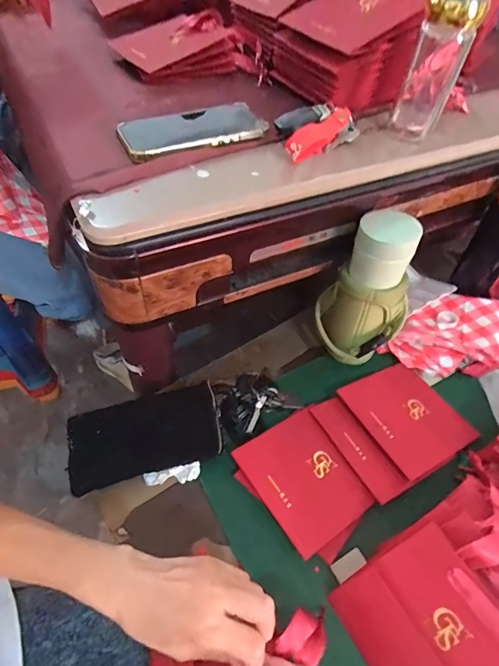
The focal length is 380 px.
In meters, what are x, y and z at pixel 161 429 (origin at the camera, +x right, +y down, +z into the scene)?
(-0.115, 0.126, 0.493)

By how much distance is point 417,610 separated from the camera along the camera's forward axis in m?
0.35

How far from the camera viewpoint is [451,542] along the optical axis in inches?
13.86

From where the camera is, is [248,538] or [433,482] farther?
[433,482]

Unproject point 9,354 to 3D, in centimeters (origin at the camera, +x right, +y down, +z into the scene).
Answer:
(-57.7, 5.3, 89.3)

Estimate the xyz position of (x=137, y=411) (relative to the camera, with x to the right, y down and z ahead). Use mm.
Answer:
(-152, 106, 508)

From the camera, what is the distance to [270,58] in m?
0.56

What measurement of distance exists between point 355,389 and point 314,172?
0.28m

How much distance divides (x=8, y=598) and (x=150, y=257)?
0.43m

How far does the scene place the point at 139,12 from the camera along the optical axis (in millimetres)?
630

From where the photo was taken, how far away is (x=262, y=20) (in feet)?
1.77

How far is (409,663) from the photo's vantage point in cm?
34.4

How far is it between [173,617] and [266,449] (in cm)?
22.8

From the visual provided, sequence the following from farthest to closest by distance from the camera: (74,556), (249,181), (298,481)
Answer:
1. (298,481)
2. (249,181)
3. (74,556)

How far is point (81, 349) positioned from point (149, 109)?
34.06 inches

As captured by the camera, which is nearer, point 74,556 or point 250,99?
point 74,556

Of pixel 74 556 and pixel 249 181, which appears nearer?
pixel 74 556

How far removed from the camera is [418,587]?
355 mm

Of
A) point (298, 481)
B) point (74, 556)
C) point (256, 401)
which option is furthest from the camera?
point (256, 401)

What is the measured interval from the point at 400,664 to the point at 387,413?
0.26m

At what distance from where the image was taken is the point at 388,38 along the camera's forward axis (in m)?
0.47

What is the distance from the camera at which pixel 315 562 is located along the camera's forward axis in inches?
16.34

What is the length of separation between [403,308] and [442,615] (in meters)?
0.33
